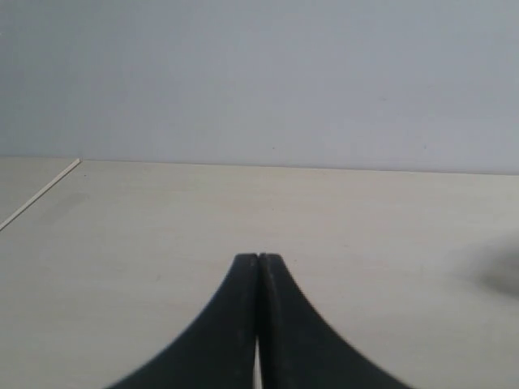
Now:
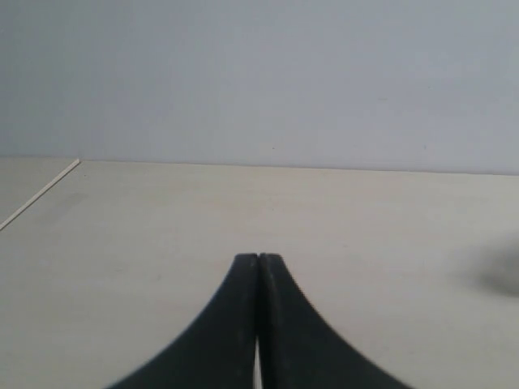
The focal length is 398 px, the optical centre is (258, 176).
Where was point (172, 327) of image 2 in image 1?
[172, 327]
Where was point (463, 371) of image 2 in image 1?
[464, 372]
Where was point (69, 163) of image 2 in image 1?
[69, 163]
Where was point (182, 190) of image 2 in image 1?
[182, 190]
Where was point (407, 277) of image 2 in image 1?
[408, 277]
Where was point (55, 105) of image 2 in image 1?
[55, 105]
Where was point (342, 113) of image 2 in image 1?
[343, 113]
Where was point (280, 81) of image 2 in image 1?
[281, 81]
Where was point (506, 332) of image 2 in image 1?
[507, 333]
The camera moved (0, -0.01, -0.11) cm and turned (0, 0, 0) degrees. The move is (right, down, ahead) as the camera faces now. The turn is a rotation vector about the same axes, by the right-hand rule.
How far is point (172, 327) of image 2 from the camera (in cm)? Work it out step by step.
In image 1: (172, 327)
Lens distortion: small
Corrected for the turn = (172, 327) rotated by (0, 0, 0) degrees = (172, 327)
Disparity in x = 172 - 172 = 0 px, too small to triangulate
Depth by eye ≈ 36.9 cm
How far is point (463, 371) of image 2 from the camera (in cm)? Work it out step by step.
In image 1: (464, 372)
Lens distortion: small
Corrected for the turn = (464, 372) rotated by (0, 0, 0) degrees = (464, 372)
Disparity in x = 464 - 463 = 1 px, too small to triangulate
Depth by eye ≈ 32.3 cm
